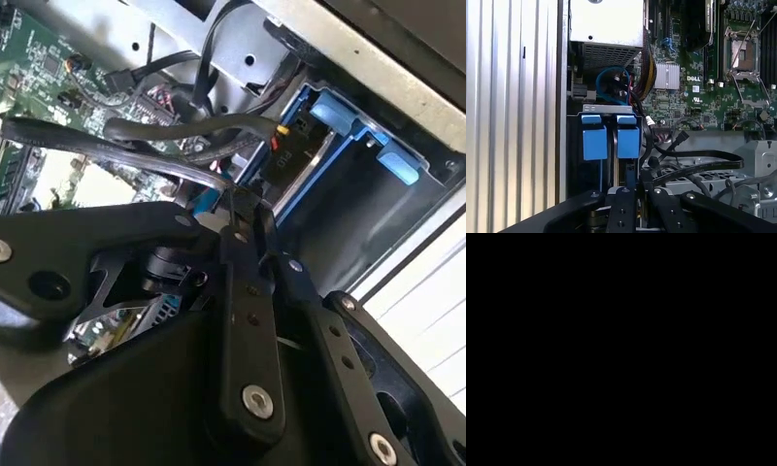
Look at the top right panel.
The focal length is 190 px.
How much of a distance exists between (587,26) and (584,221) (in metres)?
0.141

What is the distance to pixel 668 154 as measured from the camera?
0.317 m

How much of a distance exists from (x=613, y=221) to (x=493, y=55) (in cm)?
31.5

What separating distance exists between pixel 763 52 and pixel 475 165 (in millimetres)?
530

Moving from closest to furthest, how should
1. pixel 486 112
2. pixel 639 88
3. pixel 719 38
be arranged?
pixel 639 88
pixel 486 112
pixel 719 38

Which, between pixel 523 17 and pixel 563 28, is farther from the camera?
pixel 523 17

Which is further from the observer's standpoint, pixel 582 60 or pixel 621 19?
pixel 582 60

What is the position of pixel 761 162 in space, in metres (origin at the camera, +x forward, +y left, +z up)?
(0.271, -0.199, -0.062)

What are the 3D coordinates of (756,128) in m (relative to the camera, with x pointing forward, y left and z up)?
(0.366, -0.259, -0.019)

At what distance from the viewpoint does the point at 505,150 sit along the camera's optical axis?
29.3 cm

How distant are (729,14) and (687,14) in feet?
0.322

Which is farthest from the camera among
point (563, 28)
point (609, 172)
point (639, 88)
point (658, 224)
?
point (639, 88)

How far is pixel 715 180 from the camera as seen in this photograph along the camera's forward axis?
0.259 meters

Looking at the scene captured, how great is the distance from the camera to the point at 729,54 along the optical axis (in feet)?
1.150

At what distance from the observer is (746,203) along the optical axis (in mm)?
210

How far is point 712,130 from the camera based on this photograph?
1.138ft

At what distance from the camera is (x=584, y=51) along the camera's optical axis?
0.576ft

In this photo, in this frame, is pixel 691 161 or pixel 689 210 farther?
pixel 691 161

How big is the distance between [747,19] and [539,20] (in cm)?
36.6

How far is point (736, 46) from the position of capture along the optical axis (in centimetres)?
35.1

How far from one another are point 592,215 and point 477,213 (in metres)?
0.286

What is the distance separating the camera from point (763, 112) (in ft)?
1.188

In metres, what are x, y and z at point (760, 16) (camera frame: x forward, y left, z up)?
(0.363, -0.265, 0.195)
